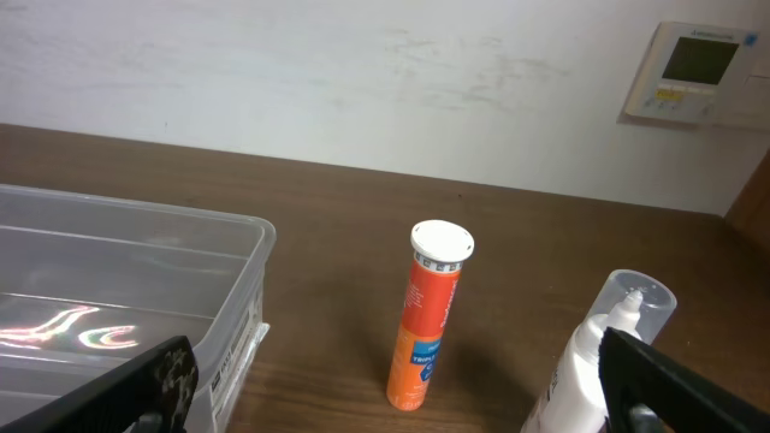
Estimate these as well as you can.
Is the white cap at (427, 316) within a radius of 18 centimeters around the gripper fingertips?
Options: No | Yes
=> Yes
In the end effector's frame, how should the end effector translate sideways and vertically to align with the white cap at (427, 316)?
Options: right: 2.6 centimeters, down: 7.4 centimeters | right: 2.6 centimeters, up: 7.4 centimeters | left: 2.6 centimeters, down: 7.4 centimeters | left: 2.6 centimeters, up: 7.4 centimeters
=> right: 2.6 centimeters, down: 7.4 centimeters
